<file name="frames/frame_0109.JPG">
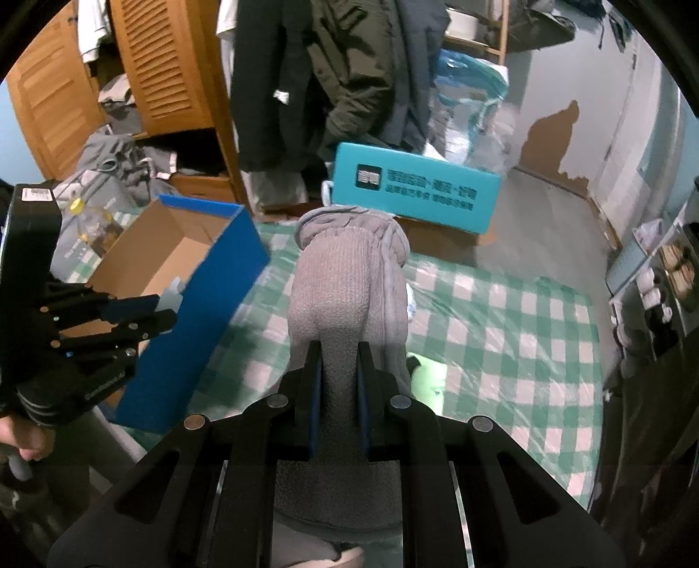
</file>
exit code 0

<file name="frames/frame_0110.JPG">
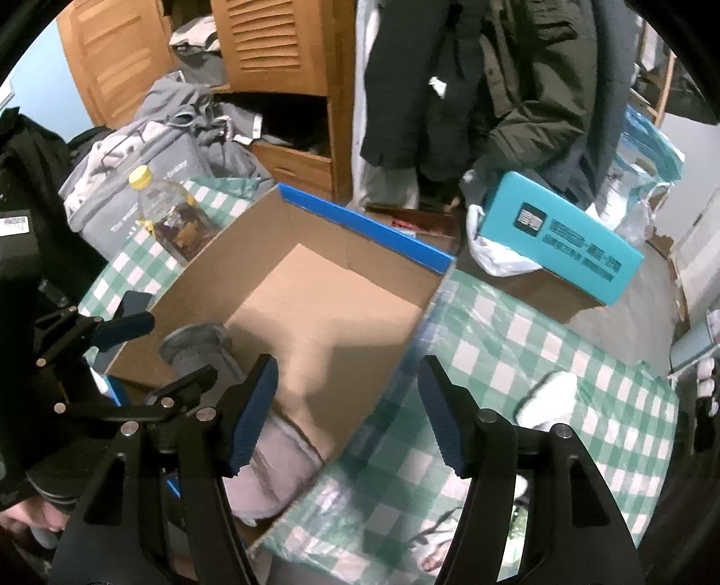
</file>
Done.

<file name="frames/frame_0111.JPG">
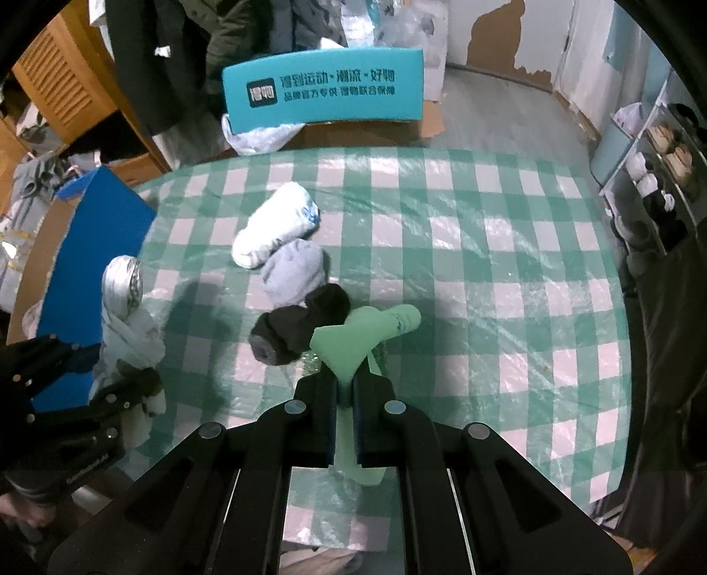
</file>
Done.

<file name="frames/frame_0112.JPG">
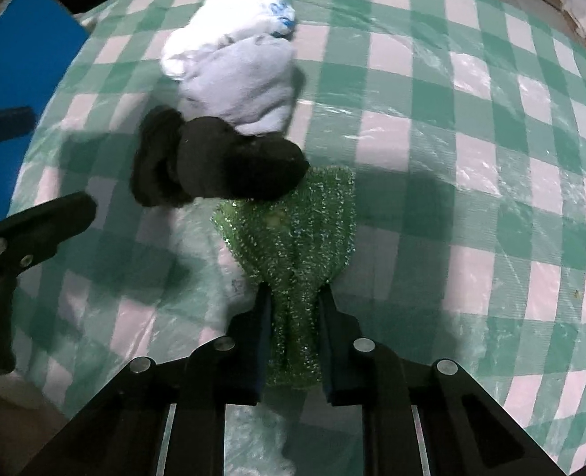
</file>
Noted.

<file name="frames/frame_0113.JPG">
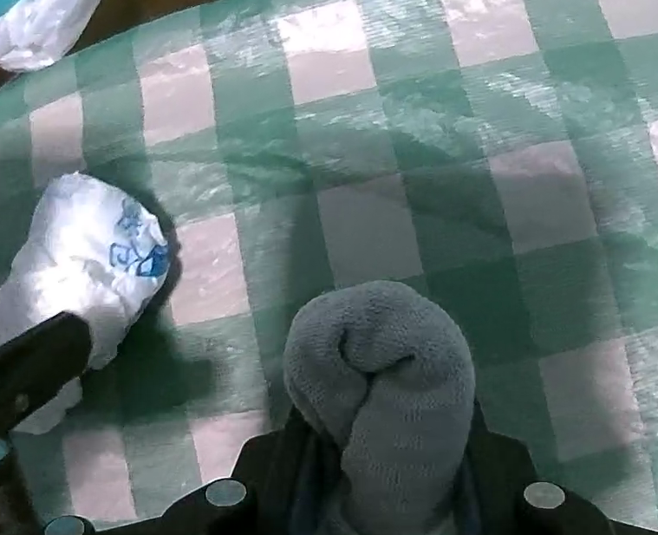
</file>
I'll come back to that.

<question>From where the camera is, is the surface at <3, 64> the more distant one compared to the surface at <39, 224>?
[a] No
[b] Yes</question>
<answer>b</answer>
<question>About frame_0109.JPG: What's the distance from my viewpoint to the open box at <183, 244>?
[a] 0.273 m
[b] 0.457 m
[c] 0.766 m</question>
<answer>b</answer>
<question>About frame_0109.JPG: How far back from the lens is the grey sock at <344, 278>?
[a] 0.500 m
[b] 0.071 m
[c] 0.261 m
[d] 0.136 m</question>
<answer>d</answer>
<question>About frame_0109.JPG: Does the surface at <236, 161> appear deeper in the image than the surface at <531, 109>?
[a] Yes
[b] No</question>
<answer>b</answer>
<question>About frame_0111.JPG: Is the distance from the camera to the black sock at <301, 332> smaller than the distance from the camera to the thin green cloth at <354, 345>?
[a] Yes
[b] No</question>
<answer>b</answer>
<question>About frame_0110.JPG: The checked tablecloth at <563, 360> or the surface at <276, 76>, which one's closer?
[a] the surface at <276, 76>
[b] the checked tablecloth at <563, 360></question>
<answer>b</answer>
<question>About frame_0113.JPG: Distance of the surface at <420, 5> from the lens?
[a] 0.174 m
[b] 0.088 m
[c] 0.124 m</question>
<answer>a</answer>
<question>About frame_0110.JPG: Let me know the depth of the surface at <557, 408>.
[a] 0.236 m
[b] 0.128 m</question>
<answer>a</answer>
